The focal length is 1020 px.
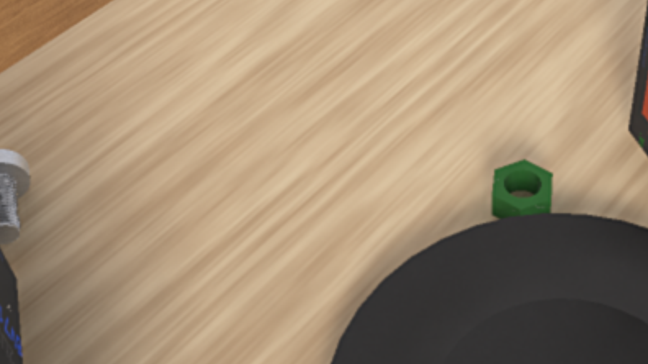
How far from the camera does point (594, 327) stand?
1.611 feet

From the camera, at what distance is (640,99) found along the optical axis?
1.821 feet

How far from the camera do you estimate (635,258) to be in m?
0.507

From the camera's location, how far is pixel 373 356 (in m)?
0.487

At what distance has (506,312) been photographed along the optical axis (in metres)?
0.504

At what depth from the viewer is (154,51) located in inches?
26.60
